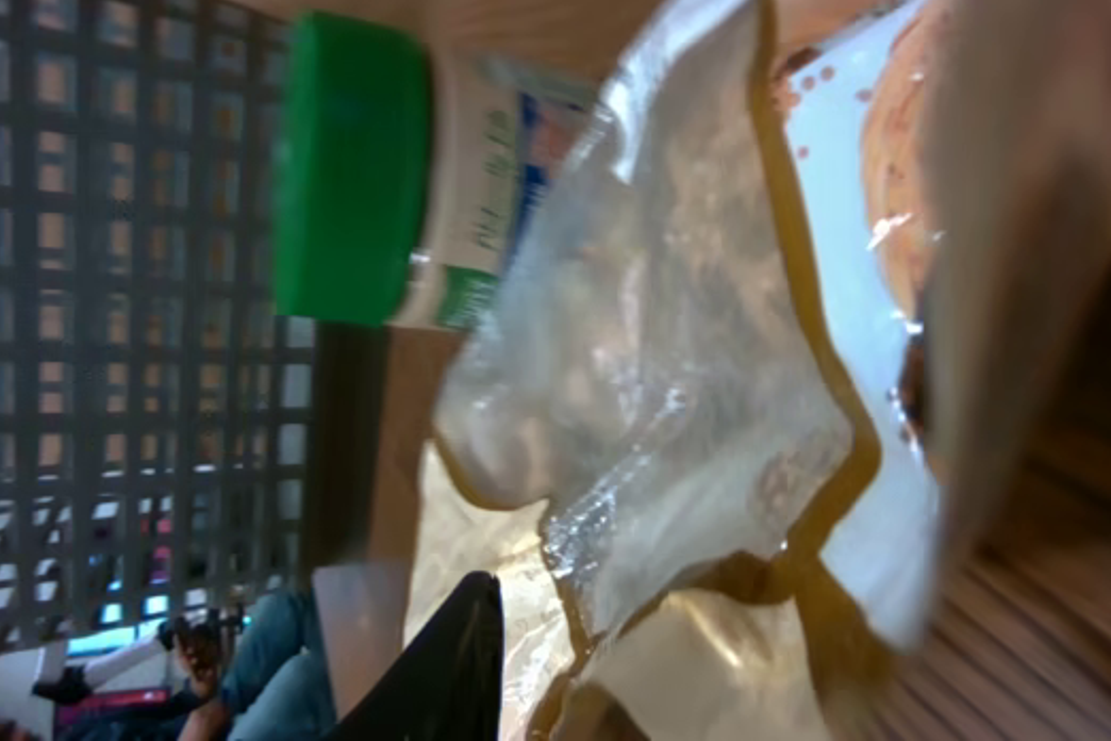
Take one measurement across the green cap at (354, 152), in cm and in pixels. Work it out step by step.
Real size ≈ 7.0 cm
Endpoints: (335, 321), (370, 25)
Size in the image = √((370 - 335)² + (321 - 25)²) = 298 px
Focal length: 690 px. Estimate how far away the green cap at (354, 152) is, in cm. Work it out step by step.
Distance from the camera = focal length · real size / size in the image = 690 · 7.0 / 298 = 16.2 cm
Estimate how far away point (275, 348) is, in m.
0.382
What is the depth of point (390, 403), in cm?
39.8
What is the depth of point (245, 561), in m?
0.407
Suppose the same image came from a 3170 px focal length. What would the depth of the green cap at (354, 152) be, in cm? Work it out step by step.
Distance from the camera = focal length · real size / size in the image = 3170 · 7.0 / 298 = 74.5 cm
